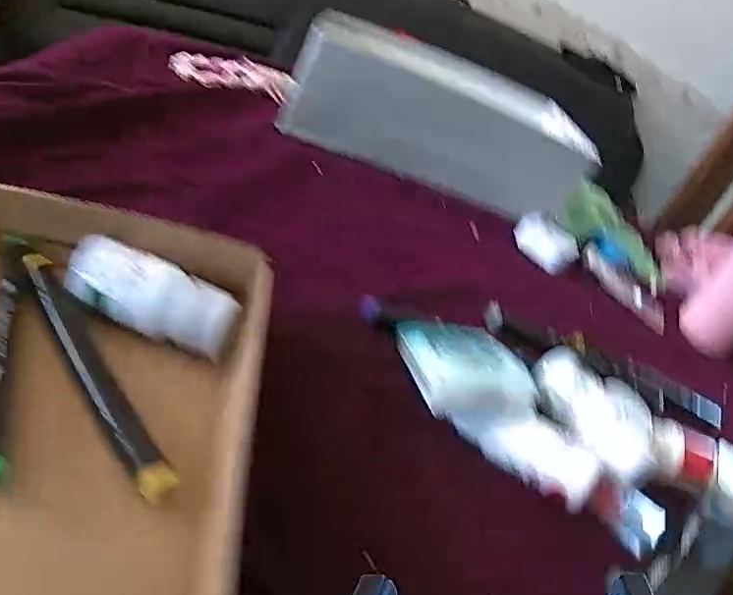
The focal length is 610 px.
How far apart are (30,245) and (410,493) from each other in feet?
0.75

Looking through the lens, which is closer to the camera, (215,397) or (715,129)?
(215,397)

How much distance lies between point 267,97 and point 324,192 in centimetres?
18.8

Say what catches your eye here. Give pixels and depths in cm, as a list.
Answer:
- white bottle (151,293): 25.7 cm
- cardboard tray (245,405): 21.5 cm
- maroon cloth (397,523): 24.3 cm

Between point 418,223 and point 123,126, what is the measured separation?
25.2 centimetres

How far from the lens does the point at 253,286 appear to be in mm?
290

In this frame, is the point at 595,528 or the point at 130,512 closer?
the point at 130,512

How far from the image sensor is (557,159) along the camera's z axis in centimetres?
53.9

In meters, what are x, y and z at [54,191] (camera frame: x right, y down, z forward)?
(-0.197, -0.076, 0.343)

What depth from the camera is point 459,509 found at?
26.2cm

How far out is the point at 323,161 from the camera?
51.6cm

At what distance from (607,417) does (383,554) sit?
0.468 ft

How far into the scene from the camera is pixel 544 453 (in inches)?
10.82

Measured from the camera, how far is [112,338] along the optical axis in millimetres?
260

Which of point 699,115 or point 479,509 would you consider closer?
point 479,509

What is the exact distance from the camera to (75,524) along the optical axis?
186 mm

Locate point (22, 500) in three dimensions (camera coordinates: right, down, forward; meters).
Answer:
(-0.128, 0.062, 0.184)

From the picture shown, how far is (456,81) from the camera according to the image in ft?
2.12
